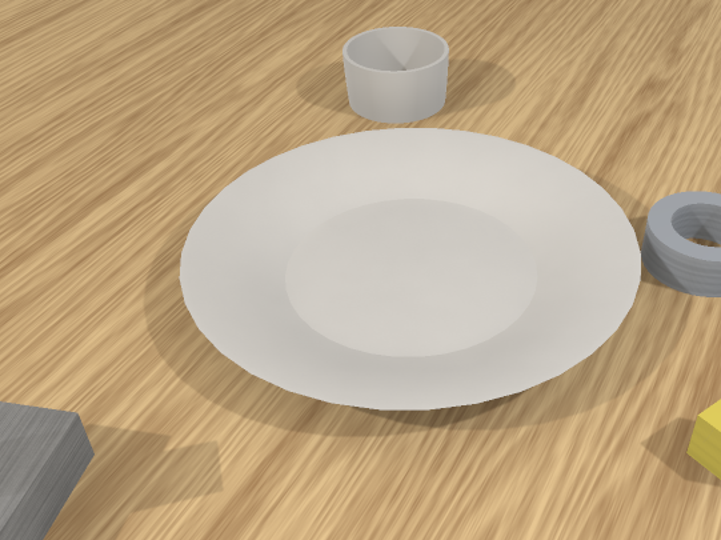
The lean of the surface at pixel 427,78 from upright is 2 deg.
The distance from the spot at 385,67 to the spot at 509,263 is 8 inches.
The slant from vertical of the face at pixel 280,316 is 67 deg.
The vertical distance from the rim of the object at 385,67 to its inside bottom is 1 inch.
